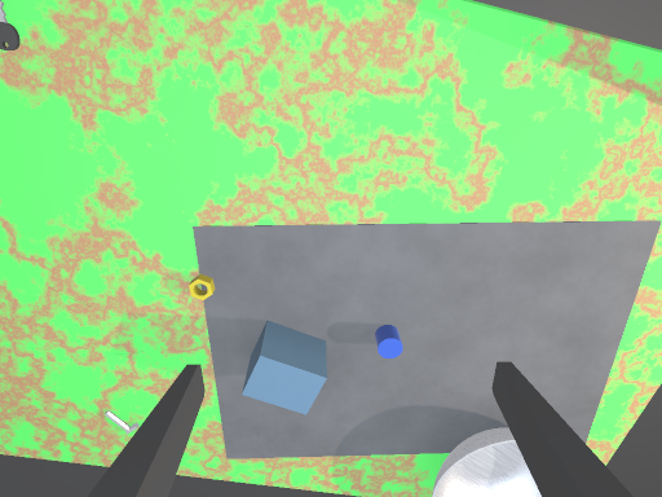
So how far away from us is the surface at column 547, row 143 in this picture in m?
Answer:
The depth is 0.336 metres.
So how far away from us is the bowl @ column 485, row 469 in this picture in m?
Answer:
Somewhere near 0.483 metres.
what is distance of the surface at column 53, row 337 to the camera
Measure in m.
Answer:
It's roughly 0.398 metres from the lens.
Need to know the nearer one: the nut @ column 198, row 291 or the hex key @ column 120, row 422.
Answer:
The nut is the nearer one.
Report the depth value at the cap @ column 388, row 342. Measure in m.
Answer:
0.384 metres or so.
